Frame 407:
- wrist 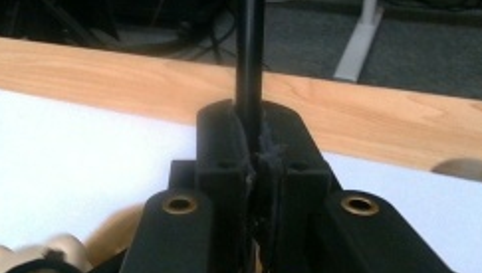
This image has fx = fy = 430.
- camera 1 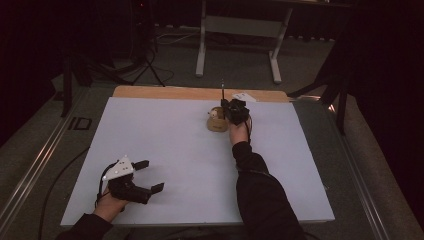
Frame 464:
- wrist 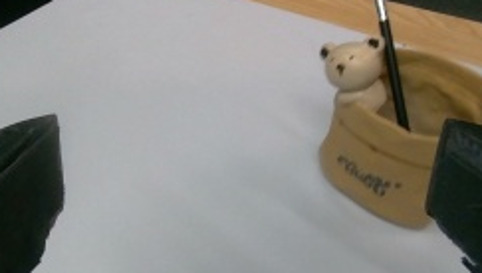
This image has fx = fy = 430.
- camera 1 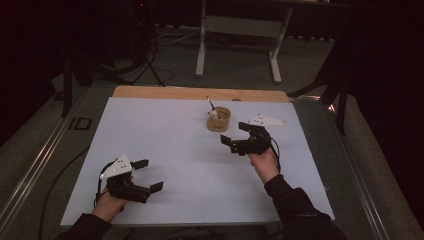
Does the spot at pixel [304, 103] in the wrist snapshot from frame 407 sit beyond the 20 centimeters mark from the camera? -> yes
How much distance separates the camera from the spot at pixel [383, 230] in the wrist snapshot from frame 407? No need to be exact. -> Depth: 7 centimeters.
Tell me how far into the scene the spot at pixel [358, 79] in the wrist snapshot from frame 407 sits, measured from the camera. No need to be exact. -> Roughly 137 centimeters from the viewpoint.
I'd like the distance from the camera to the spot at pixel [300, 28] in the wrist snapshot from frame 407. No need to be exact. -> Its depth is about 164 centimeters.
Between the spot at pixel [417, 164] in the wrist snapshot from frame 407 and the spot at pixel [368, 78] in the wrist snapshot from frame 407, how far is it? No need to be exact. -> It's about 116 centimeters.
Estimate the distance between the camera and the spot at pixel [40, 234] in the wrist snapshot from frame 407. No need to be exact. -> Around 22 centimeters.
